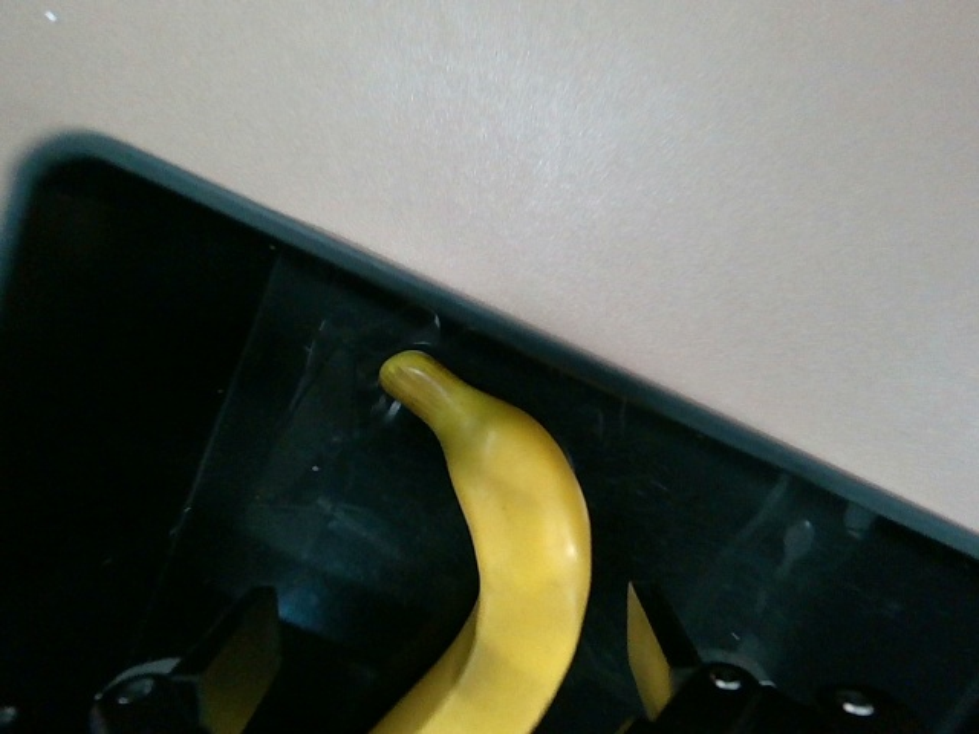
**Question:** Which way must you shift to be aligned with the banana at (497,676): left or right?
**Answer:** right

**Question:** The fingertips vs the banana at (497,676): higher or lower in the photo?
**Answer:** higher

